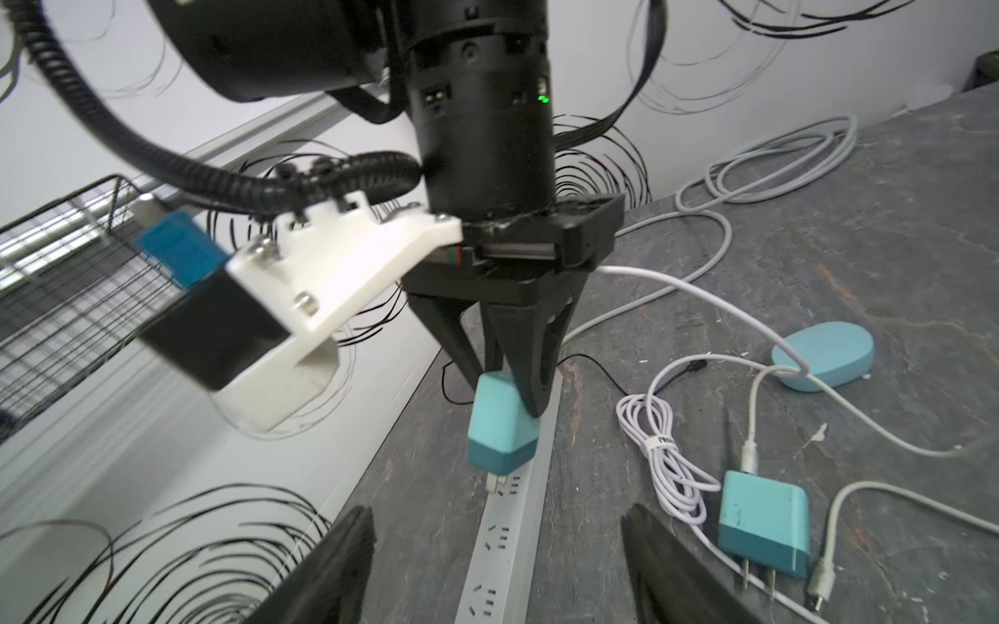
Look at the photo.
Which way, right or left, must a person slide the teal charger plug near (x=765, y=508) in this image to put it in line with the gripper?
Left

Which way across the photo must the teal charger plug be dragged so that it reaches the white power strip? Answer right or left.
Left

Would advancing the gripper 17cm along its pointing direction leave the fingertips short of the point level with the teal charger plug?
No

